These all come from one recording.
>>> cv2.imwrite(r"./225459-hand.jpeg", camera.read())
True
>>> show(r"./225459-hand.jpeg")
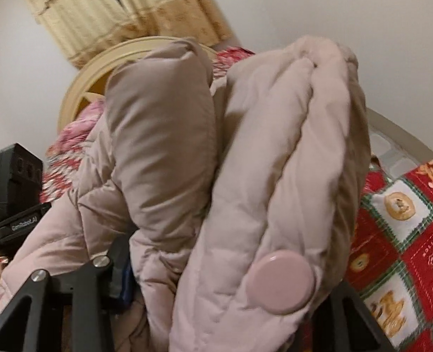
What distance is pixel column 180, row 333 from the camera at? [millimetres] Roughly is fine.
65 millimetres
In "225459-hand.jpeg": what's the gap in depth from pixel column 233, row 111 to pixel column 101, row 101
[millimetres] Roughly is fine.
1634 millimetres
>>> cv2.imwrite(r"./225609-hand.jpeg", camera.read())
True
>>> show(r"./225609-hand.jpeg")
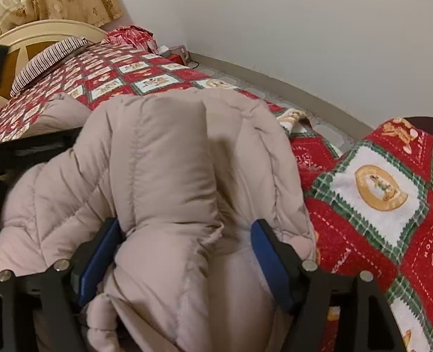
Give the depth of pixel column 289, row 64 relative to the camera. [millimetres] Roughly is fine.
1070 millimetres
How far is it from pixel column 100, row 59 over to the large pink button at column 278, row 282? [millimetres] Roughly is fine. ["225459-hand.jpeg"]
2102 millimetres
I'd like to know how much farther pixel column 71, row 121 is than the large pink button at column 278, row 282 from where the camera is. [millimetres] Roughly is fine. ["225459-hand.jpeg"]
1736 millimetres
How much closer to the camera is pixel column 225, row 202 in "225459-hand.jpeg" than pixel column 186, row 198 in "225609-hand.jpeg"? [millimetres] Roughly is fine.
24 millimetres
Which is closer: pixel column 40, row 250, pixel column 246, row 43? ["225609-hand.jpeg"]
pixel column 40, row 250
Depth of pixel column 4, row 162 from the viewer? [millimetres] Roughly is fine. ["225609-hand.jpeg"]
85 millimetres
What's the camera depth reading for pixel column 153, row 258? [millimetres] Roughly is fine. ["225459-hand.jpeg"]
79 millimetres
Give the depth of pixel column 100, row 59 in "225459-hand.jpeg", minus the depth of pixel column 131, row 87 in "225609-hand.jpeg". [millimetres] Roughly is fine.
1149 millimetres
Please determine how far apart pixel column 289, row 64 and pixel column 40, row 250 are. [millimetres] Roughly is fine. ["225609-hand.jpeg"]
1302 millimetres
